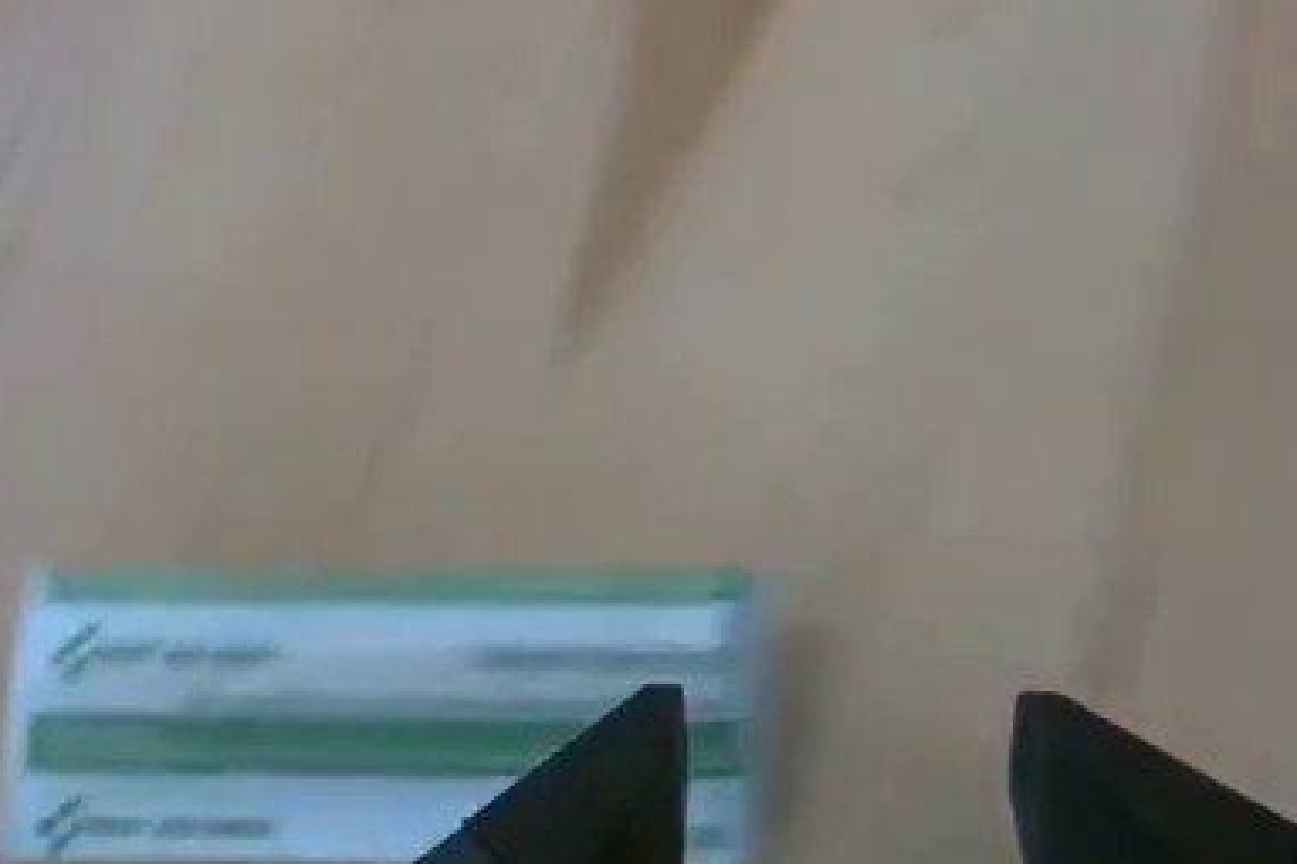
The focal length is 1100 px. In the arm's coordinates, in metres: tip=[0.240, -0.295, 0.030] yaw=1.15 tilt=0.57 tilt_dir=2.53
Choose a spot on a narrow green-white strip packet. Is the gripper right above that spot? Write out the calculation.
Narrow green-white strip packet: at (282, 716)
Where the gripper would land: (825, 757)
Offset right in the picture ≈ -0.066 m
Offset up in the picture ≈ 0.005 m
Picture right, in the arm's axes = (cos(yaw), sin(yaw)) = (cos(1.15), sin(1.15)) = (0.408, 0.913)
Picture up, in the arm's axes = (-sin(yaw), cos(yaw)) = (-0.913, 0.408)
Move = offset right × picture right + offset up × picture up = -0.066 × (0.408, 0.913) + 0.005 × (-0.913, 0.408) = (-0.031, -0.058) m
Goal = tip + move = (0.240, -0.295) + (-0.031, -0.058) = (0.209, -0.353) m
Distance to move = √((-0.031)² + (-0.058)²) = 0.066 m
Lined up (within 0.02 m)? 0.066 ≥ 0.02, so no
